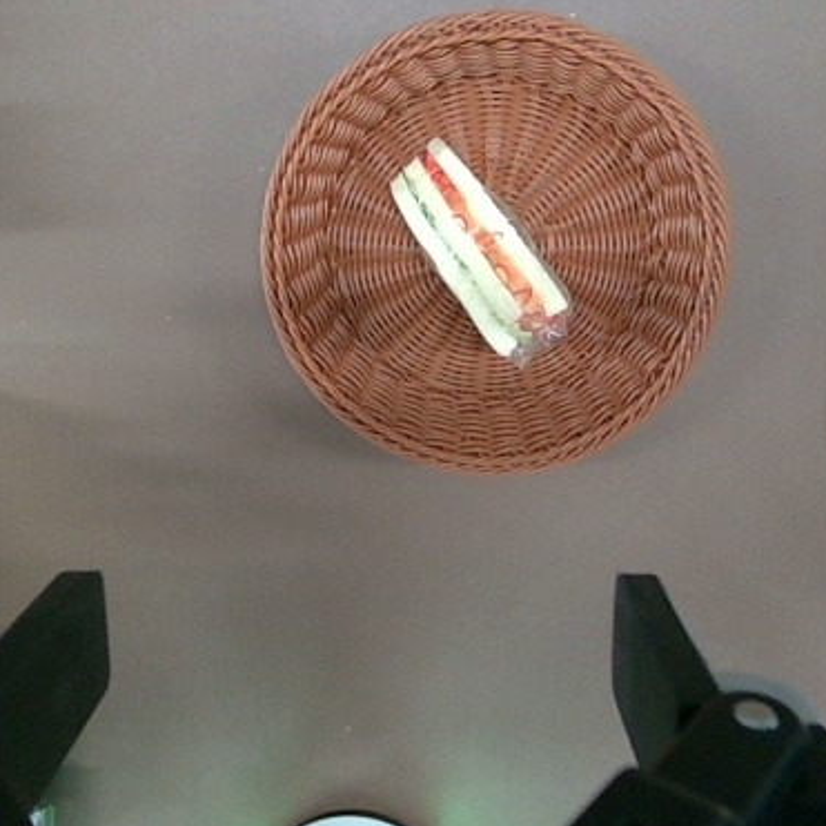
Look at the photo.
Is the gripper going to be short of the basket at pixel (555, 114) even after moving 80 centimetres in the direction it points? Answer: nope
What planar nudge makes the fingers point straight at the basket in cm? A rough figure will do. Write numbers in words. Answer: right by ten centimetres, then up by eleven centimetres
